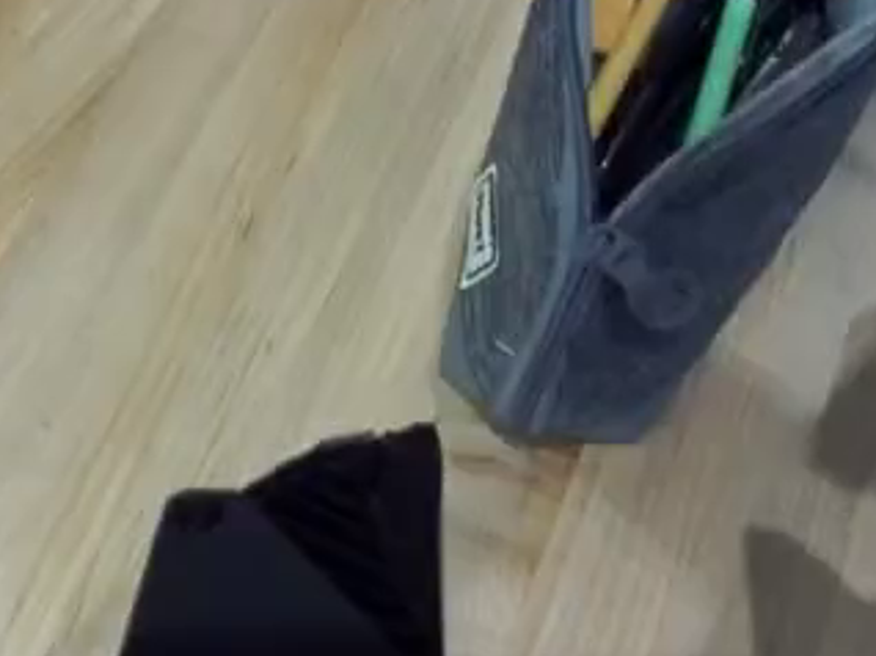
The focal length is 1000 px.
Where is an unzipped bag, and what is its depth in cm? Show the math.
Position in the image: (676, 199)
Endpoints: (518, 41), (808, 200)
Span in pixels = sqrt((808 - 518)^2 + (200 - 41)^2) = 331 px
Actual span ≈ 10.2 cm
Distance = focal length * actual span / span in pixels = 1000 * 10.2 / 331 = 30.8 cm
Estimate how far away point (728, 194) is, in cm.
29.1
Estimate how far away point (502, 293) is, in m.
0.305
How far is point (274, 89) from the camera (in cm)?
39.8
